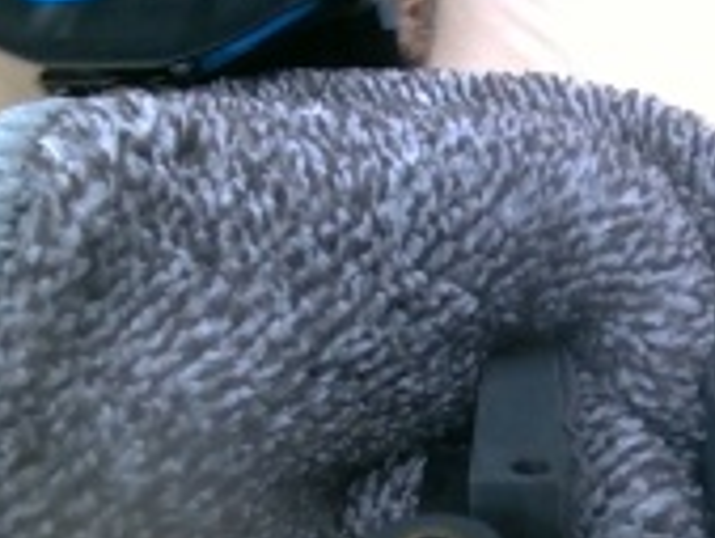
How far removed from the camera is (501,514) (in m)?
0.067

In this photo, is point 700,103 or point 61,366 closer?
point 61,366

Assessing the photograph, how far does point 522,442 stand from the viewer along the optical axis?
0.071 m

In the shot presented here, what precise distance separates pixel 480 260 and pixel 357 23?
5.8 cm

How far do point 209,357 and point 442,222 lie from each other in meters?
0.024

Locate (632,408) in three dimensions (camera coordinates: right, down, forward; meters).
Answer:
(0.025, 0.013, 0.079)

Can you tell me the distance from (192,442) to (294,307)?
14 mm

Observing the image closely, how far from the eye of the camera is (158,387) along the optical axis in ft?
0.265

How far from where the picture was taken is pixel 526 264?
8.4 centimetres

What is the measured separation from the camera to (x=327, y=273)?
3.32 inches

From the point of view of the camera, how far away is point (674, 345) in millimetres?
79

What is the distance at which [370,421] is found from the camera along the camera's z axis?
0.085m

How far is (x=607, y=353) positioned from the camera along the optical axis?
0.081 meters

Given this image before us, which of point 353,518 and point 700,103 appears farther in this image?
point 700,103

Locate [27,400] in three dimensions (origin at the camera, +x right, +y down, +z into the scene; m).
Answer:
(-0.026, 0.011, 0.080)

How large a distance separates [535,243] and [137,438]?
0.038 metres

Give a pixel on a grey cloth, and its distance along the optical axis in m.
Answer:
[285, 328], 0.082 m
